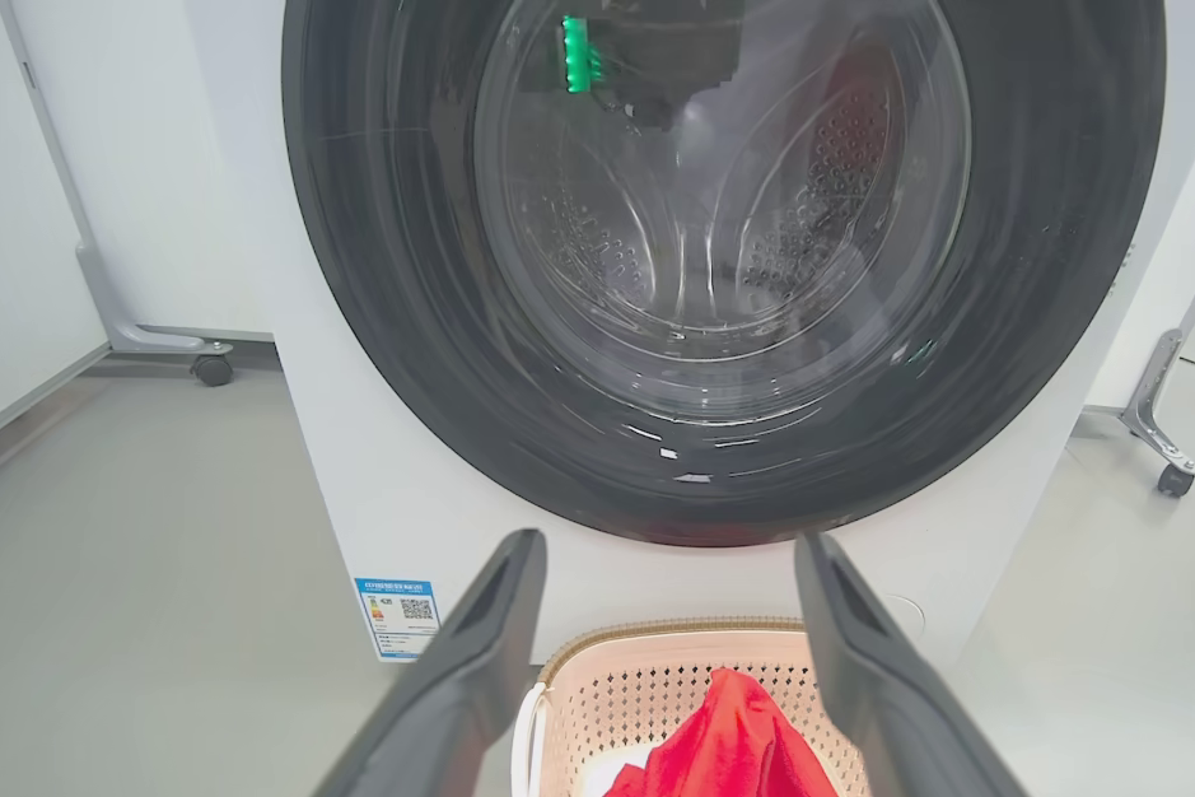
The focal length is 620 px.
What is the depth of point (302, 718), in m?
0.56
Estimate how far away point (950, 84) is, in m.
0.34
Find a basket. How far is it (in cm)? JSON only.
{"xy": [622, 685], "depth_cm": 50.6}
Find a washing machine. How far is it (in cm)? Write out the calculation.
Location: (690, 246)
Edges: (275, 336), (1110, 336)
Size in pixels = 1110 - 275 = 835 px
Actual size ~ 56.6 cm
Depth = focal length * actual size / size in pixels = 620 * 56.6 / 835 = 42.0 cm
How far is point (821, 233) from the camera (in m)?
0.42
